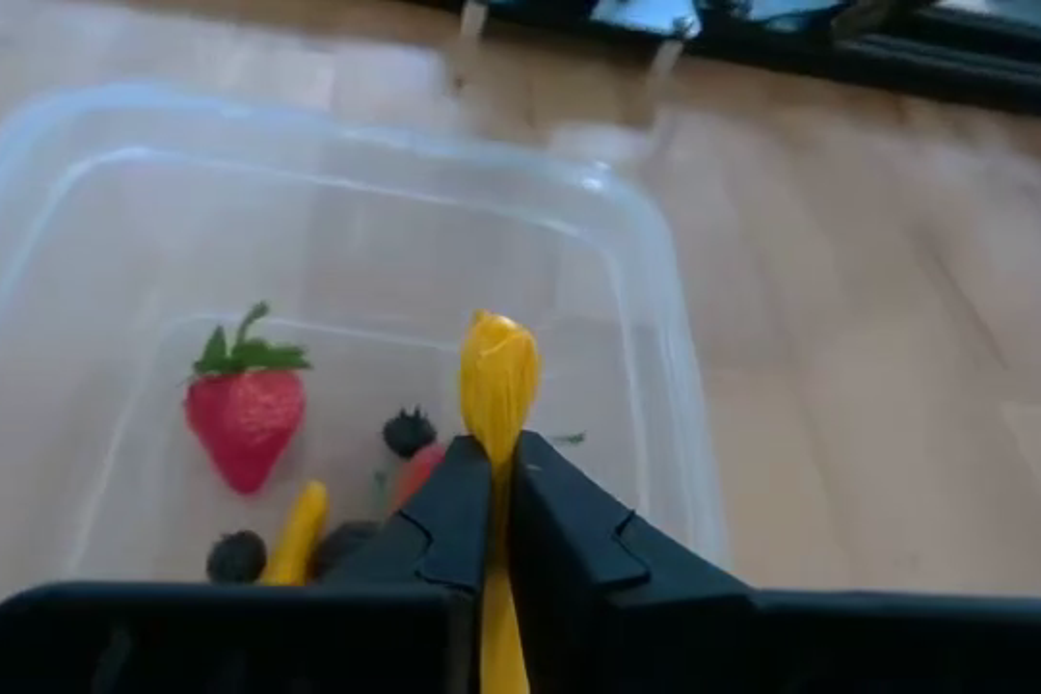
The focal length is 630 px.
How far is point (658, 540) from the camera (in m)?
0.067
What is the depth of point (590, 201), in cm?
27.8
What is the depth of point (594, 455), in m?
0.210
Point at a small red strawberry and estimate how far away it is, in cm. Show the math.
Position in the image: (243, 394)
Edge pixels: (196, 364), (298, 425)
Size in the image = √((298 − 196)² + (425 − 364)²) = 119 px
Real size ≈ 3.3 cm
Depth = focal length × real size / size in the image = 630 × 3.3 / 119 = 17.5 cm
